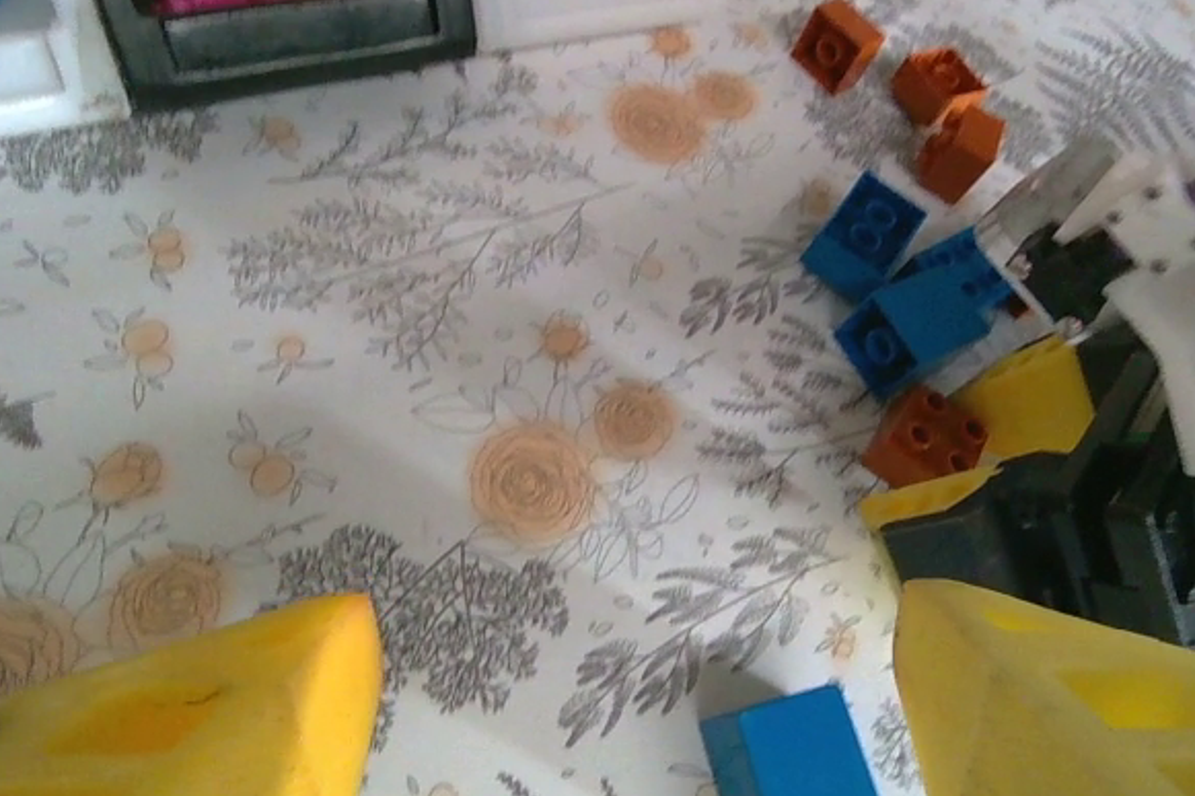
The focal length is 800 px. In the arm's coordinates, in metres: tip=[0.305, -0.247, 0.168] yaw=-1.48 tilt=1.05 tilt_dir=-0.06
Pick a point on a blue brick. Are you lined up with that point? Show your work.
Blue brick: at (790, 772)
Going straight down, the gripper lands at: (494, 758)
Error right in the image: about 0.072 m
Error up in the image: about -0.005 m
Image right, in the arm's axes = (cos(yaw), sin(yaw)) = (cos(-1.48), sin(-1.48)) = (0.091, -0.996)
Image up, in the arm's axes = (-sin(yaw), cos(yaw)) = (0.996, 0.091)
Move = error right * image right + error up * image up = 0.072 * (0.091, -0.996) + (-0.005) * (0.996, 0.091) = (0.002, -0.072) m
Goal = tip + move = (0.305, -0.247) + (0.002, -0.072) = (0.307, -0.319) m
Distance to move = sqrt(0.002^2 + (-0.072)^2) = 0.072 m
Lined up (within 0.02 m)? 0.072 >= 0.02, so no
